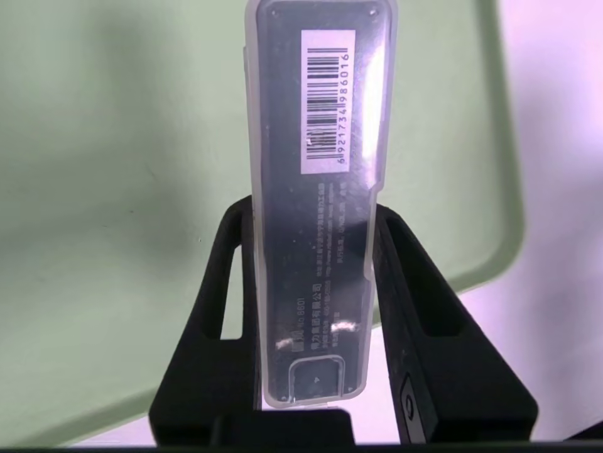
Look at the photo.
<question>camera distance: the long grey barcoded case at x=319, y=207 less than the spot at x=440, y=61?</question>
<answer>yes</answer>
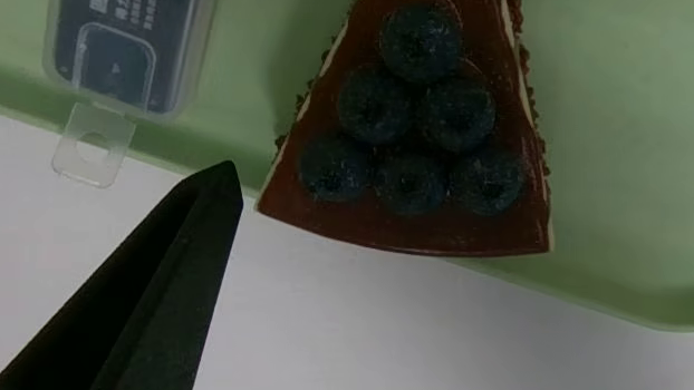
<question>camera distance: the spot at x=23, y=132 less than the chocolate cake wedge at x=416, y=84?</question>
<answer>no</answer>
